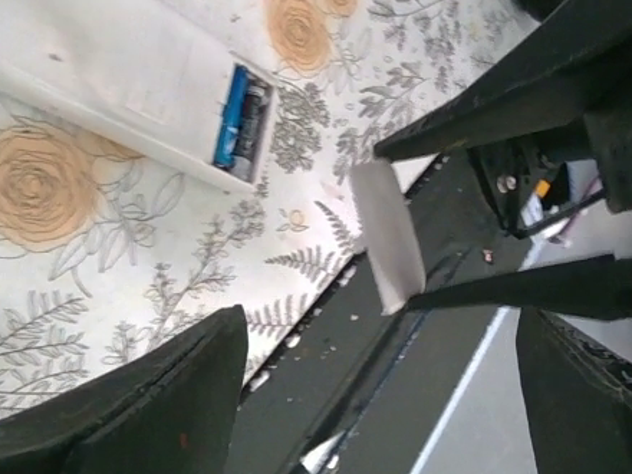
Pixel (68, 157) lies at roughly 22.2 cm from the camera.
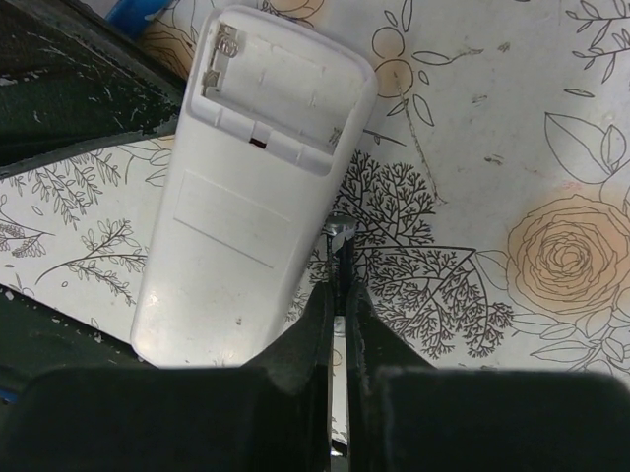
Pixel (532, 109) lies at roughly 11.8 cm from the camera.
